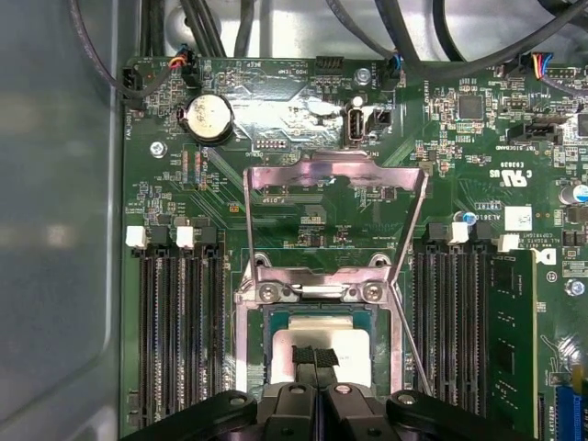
Between point (521, 387) and point (463, 284), the one more in the foreground is point (521, 387).
The z-distance from the camera to point (539, 242) is 7 in.
The image puts point (268, 107) at a depth of 7 in.
Point (458, 61) sits 7 in from the camera.
Measured from the camera, point (279, 223) is 7 in away.
From the look of it, point (375, 118) is 6 in from the camera.
As the crow flies, point (268, 107) to point (279, 223) is 2 in.
